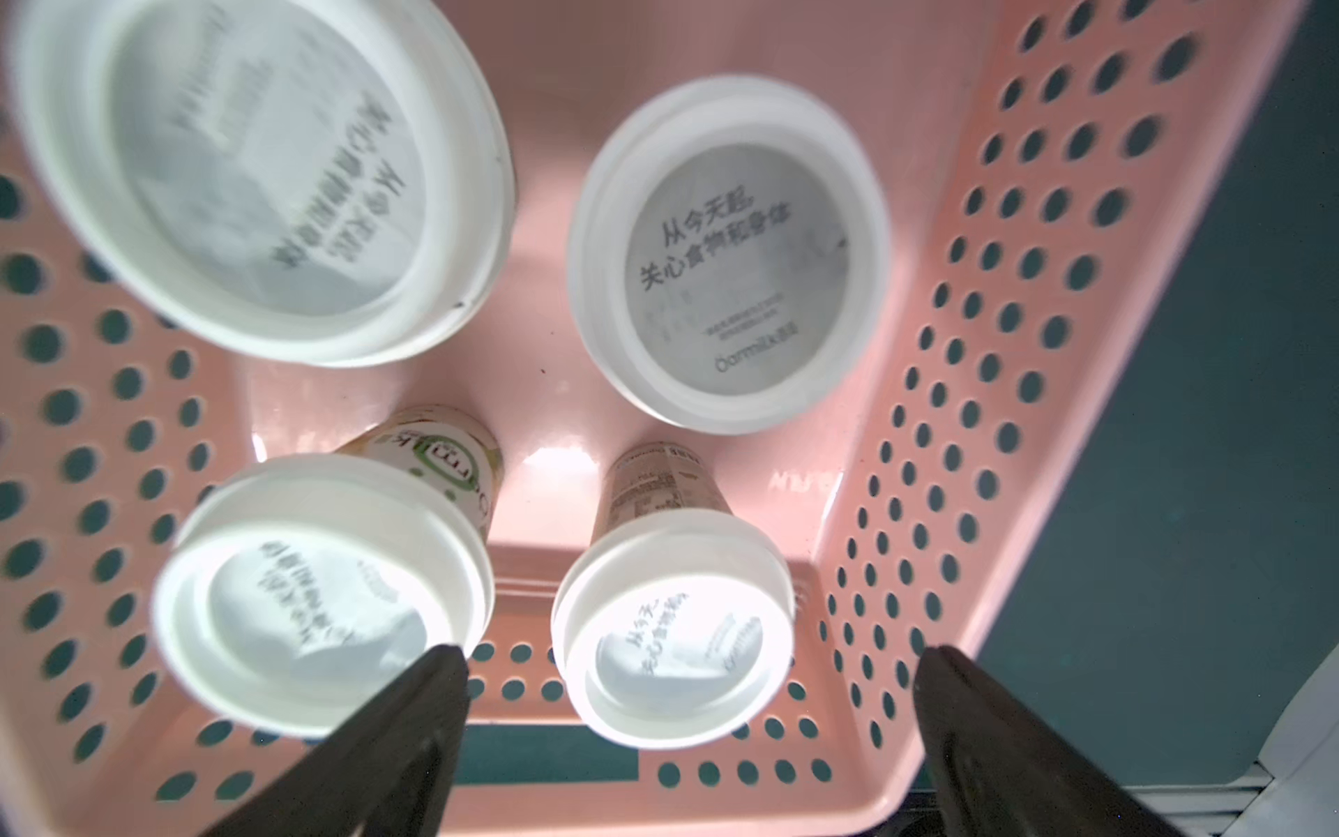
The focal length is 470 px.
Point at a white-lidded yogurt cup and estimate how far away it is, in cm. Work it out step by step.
Pixel: (671, 623)
Endpoints: (625, 744), (726, 505)
Size in the image = √((726 - 625)² + (744 - 505)²) = 259 px
True size ≈ 7.1 cm
Depth = focal length × true size / size in the image = 470 × 7.1 / 259 = 12.9 cm
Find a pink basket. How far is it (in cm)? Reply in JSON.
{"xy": [1053, 120], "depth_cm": 14.0}
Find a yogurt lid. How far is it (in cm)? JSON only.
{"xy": [328, 570], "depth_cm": 11.7}
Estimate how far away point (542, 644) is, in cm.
20.3
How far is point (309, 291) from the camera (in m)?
0.091
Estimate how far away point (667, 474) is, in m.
0.169
